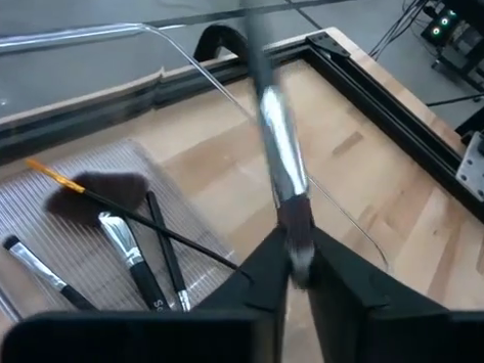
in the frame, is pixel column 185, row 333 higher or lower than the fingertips lower
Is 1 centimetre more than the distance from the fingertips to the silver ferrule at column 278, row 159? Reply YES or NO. NO
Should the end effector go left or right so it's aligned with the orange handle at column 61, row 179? left
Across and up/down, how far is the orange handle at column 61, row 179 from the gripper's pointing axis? left 6.0 inches, down 0.8 inches
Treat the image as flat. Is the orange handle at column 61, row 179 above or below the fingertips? above
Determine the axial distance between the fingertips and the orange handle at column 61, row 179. 4.6 inches
